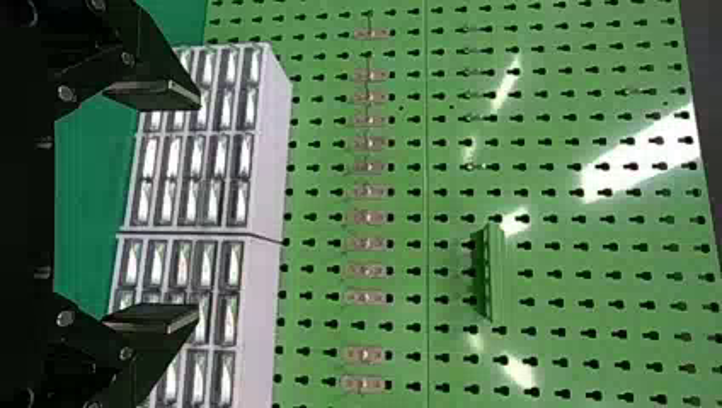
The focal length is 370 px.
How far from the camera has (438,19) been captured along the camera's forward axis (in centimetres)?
77.3

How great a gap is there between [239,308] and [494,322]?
15.53 inches

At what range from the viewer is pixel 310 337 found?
0.675 m

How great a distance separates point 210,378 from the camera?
0.525 meters

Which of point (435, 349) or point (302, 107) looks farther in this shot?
point (302, 107)

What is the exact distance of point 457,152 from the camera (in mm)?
713

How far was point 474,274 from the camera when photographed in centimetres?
68.0

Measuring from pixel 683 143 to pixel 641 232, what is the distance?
19.0 centimetres

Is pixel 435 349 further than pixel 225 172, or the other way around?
pixel 435 349

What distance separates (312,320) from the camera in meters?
0.679

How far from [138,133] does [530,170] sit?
2.310 ft

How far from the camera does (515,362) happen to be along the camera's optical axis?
2.067 feet

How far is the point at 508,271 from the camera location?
0.661 meters

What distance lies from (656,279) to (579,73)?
1.335 ft

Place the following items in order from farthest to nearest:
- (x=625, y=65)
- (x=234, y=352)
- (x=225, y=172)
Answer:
(x=625, y=65) > (x=225, y=172) > (x=234, y=352)

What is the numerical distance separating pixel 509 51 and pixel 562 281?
0.469 metres

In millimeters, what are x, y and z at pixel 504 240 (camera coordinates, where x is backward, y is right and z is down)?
(-611, 237, 55)

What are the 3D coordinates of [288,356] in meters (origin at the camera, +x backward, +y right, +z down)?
(-0.672, -0.135, 0.273)

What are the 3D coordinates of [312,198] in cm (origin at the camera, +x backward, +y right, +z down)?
(-72.6, -9.9, -1.9)

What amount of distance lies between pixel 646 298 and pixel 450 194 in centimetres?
37.7

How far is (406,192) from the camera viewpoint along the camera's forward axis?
2.323 ft

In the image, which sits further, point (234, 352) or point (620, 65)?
point (620, 65)

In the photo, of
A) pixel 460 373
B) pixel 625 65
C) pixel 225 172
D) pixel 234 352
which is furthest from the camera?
pixel 625 65
